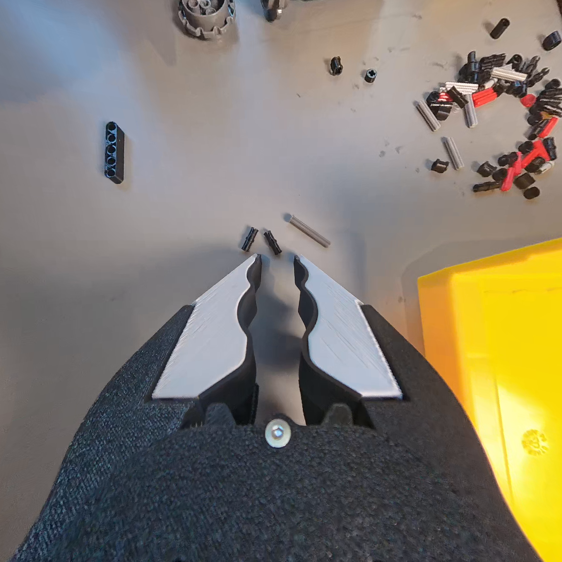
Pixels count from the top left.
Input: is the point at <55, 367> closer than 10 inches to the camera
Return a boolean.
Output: true
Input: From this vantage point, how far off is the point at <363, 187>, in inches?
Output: 6.4 inches
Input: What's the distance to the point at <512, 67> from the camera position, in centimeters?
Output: 17.0 centimeters
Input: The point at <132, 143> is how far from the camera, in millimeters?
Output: 163 millimeters
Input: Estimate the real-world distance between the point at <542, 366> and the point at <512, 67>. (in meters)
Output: 0.208 meters
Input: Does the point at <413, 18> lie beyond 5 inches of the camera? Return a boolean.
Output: true
